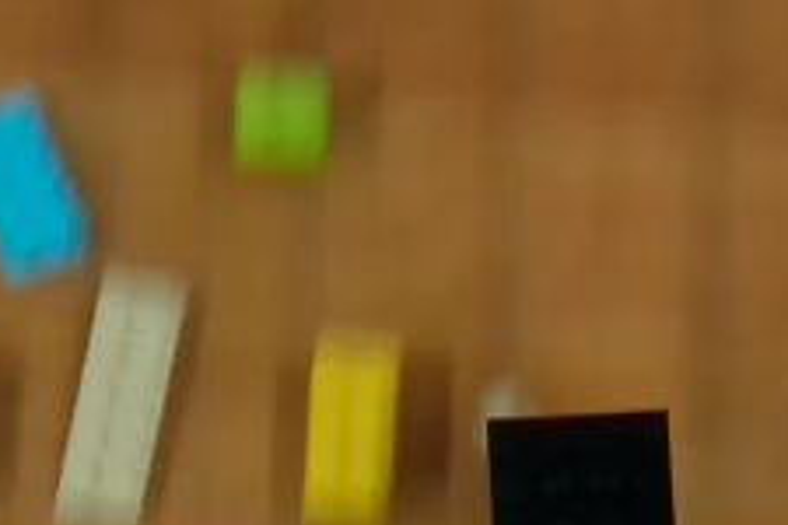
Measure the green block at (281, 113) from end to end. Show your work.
Actual size ≈ 2.1 cm
Edges: (281, 64), (281, 173)
Size in the image = 173 - 64 = 109 px
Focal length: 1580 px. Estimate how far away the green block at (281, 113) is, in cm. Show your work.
Distance = focal length * actual size / size in the image = 1580 * 2.1 / 109 = 30.4 cm
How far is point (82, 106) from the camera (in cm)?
30.4
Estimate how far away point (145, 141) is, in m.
0.30
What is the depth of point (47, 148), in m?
0.30
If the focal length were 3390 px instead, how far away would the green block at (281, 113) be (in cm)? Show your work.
Distance = focal length * actual size / size in the image = 3390 * 2.1 / 109 = 65.3 cm
